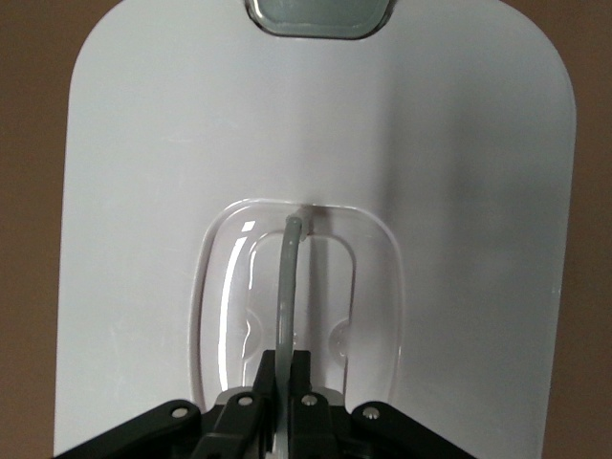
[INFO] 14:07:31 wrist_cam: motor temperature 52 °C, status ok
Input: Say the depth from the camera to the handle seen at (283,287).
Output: 6.9 inches.
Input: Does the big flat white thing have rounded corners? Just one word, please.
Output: Yes
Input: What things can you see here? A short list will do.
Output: White board, clear plastic piece, black gripper, brown surface
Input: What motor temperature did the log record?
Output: 52 °C
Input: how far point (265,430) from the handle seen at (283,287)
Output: 2.7 inches.
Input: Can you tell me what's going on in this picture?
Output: A black gripper is at a clear plastic piece with a thin greyish strip, over a white board with rounded corners on a brown surface.
